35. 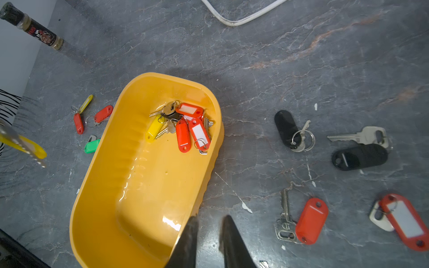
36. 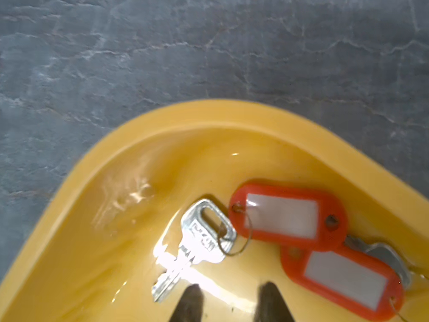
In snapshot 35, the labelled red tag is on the left.
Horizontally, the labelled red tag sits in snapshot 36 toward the right.
